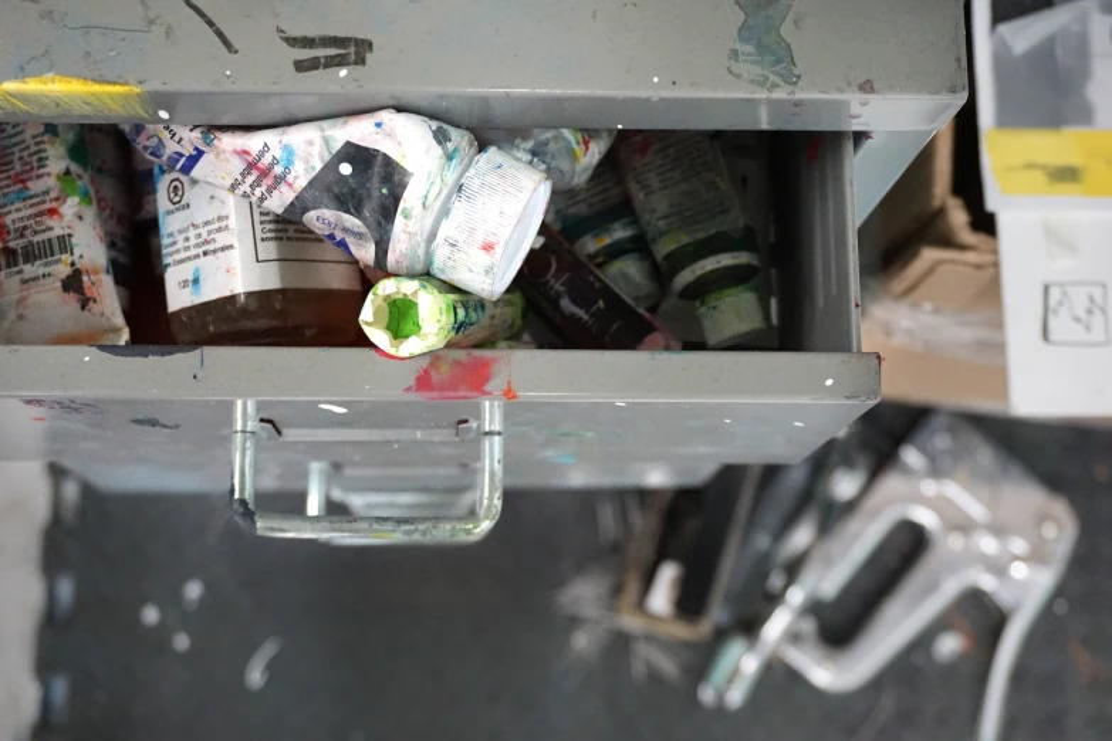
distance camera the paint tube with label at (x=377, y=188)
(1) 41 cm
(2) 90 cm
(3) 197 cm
1
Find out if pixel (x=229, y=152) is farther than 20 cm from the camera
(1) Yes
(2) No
1
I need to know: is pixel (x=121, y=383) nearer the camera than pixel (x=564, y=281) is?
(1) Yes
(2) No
1
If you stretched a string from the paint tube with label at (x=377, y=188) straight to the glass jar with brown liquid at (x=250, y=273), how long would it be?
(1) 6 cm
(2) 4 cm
1
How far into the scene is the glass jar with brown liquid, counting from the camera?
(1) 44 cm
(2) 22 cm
1
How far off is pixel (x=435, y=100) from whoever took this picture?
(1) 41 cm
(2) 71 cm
1
